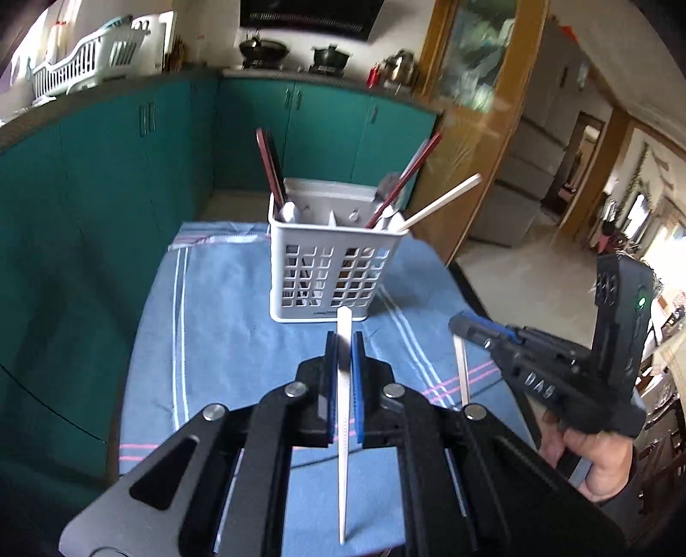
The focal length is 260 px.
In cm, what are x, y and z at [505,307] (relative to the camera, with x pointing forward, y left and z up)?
(128.7, -92.8, -20.2)

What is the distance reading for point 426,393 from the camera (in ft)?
0.972

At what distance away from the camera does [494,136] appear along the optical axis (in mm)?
899

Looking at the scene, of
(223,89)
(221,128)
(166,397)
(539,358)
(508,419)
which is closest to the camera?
(539,358)

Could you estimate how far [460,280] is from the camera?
135.3cm

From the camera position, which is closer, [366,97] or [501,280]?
[366,97]

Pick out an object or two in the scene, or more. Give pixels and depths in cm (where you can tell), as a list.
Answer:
- dish rack [86,60]
- white chopstick [442,199]: 23.8 cm
- white slotted utensil caddy [332,274]: 29.2 cm
- blue towel [223,326]: 30.9 cm

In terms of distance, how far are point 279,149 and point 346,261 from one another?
1329 millimetres

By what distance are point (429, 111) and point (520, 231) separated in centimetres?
117.7

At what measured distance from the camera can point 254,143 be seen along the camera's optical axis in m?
1.309

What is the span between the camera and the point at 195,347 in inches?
10.84

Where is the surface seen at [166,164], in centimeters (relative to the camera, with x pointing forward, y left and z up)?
(75.9, 65.6, 40.1)

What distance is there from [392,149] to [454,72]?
67.6 cm

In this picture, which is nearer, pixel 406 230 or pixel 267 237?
pixel 406 230

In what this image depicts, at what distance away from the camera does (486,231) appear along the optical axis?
169.9cm

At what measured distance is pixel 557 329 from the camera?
1.241 meters

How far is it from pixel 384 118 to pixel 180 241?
1320 millimetres

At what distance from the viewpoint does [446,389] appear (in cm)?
30.5
